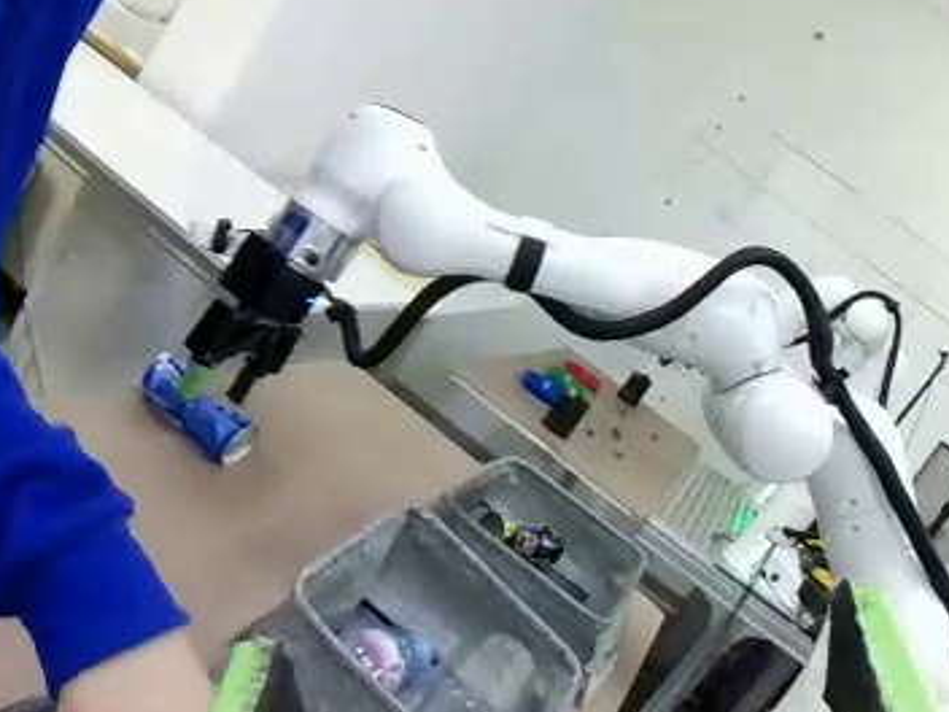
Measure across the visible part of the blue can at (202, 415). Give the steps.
True span ≈ 13.3 cm
Endpoints: (149, 370), (247, 454)
Span in pixels = sqrt((247 - 149)^2 + (454 - 370)^2) = 129 px
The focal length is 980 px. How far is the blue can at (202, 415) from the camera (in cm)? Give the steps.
Distance from the camera = focal length * true span / span in pixels = 980 * 13.3 / 129 = 101.0 cm
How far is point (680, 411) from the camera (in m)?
3.41
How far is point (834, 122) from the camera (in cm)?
312.8
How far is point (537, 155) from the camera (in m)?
3.41
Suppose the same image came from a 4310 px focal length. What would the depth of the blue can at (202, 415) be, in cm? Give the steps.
Distance from the camera = focal length * true span / span in pixels = 4310 * 13.3 / 129 = 444.4 cm
